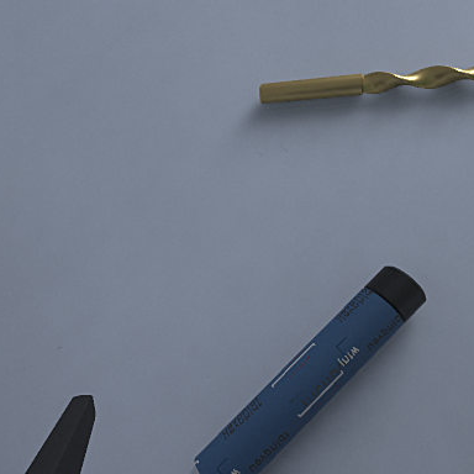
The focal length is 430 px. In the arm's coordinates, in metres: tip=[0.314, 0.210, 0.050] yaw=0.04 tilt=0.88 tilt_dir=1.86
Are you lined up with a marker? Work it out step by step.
Marker: pixel (312, 375)
Spot straight below the gripper: (303, 408)
Error right in the image: about 0.004 m
Error up in the image: about 0.010 m
Image right, in the arm's axes = (cos(yaw), sin(yaw)) = (cos(0.04), sin(0.04)) = (0.999, 0.040)
Image up, in the arm's axes = (-sin(yaw), cos(yaw)) = (-0.040, 0.999)
Move = error right * image right + error up * image up = 0.004 * (0.999, 0.040) + 0.010 * (-0.040, 0.999) = (0.004, 0.010) m
New position = tip + move = (0.314, 0.210) + (0.004, 0.010) = (0.318, 0.220) m
Distance to move = sqrt(0.004^2 + 0.010^2) = 0.011 m
Lined up (within 0.02 m)? 0.011 < 0.02, so yes
